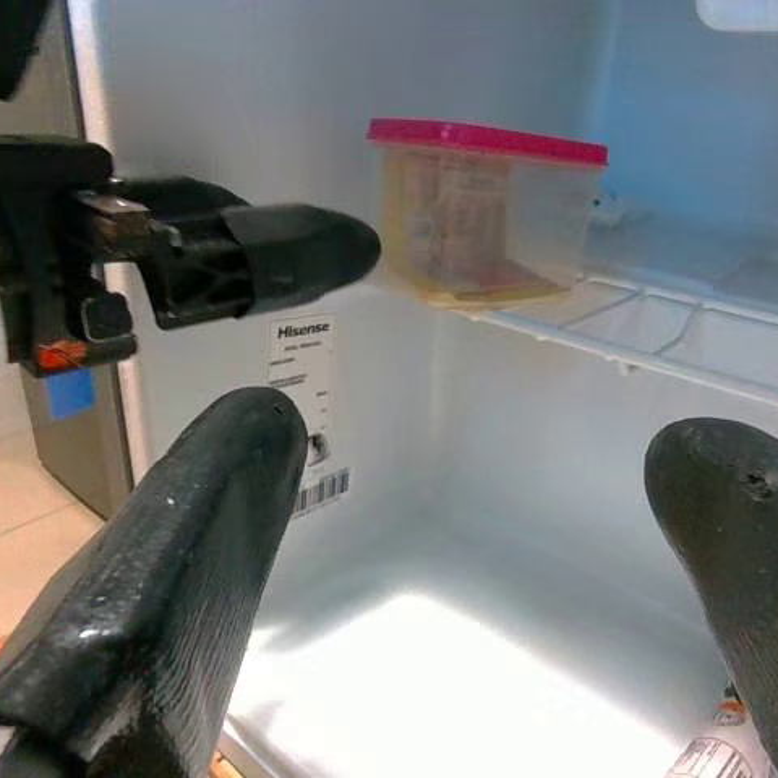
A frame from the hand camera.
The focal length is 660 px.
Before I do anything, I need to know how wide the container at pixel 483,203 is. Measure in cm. Roughly 8.6cm.
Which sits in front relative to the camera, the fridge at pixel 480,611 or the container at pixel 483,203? Pretty sure it's the container.
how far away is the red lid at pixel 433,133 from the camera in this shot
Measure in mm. Roughly 238mm.
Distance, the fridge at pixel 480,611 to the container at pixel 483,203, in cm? Roughly 22.5cm in a straight line.
